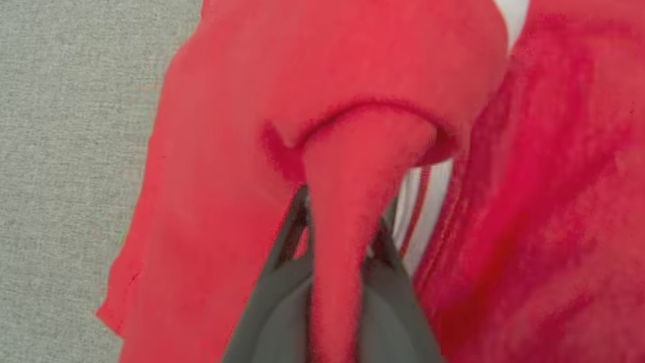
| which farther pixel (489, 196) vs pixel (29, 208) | pixel (29, 208) |
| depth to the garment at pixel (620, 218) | 16.2 centimetres |
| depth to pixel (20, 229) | 23.2 centimetres |
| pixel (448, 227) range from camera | 17.4 centimetres |
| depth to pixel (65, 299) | 22.1 centimetres |
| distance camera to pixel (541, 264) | 16.6 centimetres |
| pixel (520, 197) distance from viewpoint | 17.2 centimetres |
